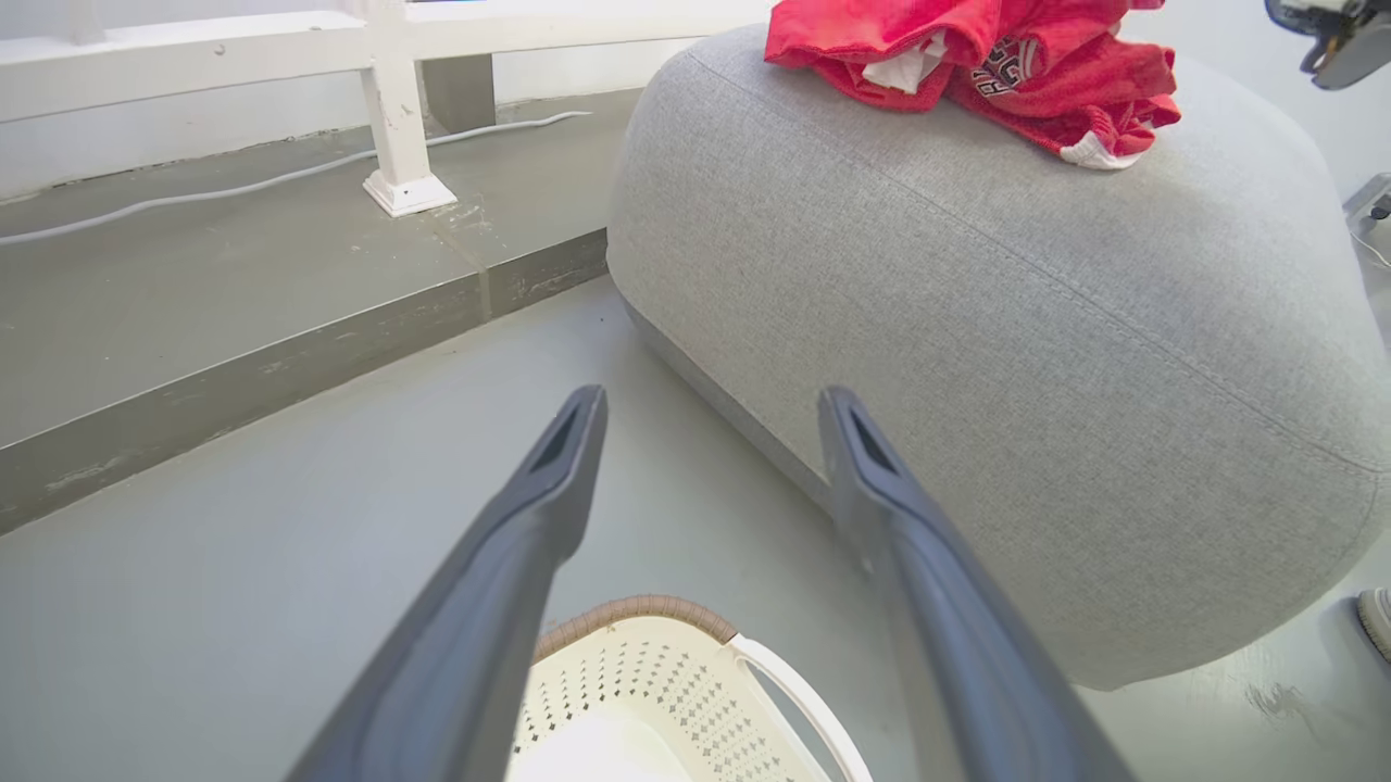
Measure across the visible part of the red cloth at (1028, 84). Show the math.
Physical size ≈ 19.5 cm
Endpoints: (831, 84), (1174, 84)
Size in the image = 1174 - 831 = 343 px
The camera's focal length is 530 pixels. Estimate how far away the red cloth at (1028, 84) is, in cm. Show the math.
Distance from the camera = focal length · physical size / size in the image = 530 · 19.5 / 343 = 30.1 cm
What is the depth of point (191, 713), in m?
0.317
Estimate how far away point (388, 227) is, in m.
0.550
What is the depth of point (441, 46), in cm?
50.1
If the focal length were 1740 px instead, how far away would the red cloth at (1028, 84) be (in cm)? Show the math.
Distance from the camera = focal length · physical size / size in the image = 1740 · 19.5 / 343 = 98.9 cm
